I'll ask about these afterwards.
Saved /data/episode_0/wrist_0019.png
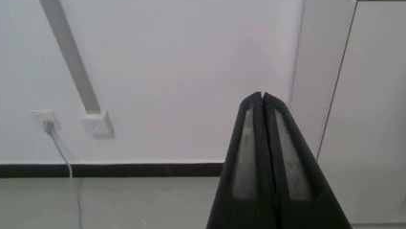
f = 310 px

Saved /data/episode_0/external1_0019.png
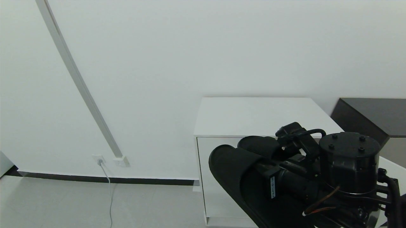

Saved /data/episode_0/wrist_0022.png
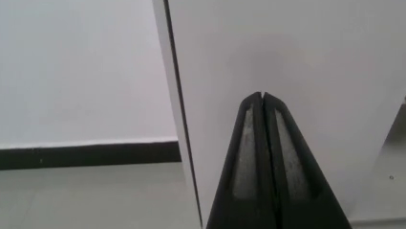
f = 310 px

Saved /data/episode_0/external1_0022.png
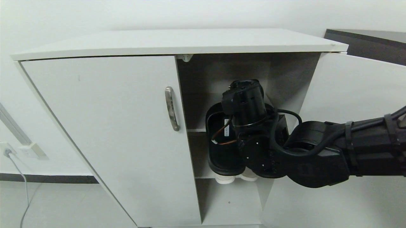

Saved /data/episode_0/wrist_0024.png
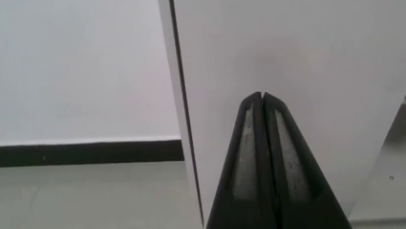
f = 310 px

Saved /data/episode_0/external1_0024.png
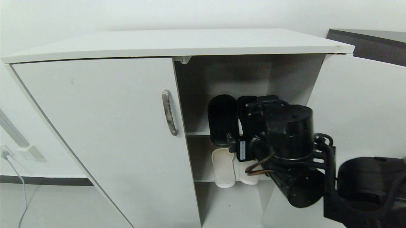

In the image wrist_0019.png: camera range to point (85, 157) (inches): 49.4
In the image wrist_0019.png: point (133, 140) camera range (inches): 46.4
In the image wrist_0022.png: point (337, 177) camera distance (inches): 18.2
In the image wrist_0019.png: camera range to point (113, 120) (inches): 44.0
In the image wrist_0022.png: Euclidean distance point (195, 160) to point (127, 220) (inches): 17.6
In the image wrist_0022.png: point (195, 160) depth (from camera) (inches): 17.1
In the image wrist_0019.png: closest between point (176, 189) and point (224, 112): point (224, 112)
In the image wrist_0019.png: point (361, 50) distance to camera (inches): 20.5
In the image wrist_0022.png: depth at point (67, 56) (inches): 27.7
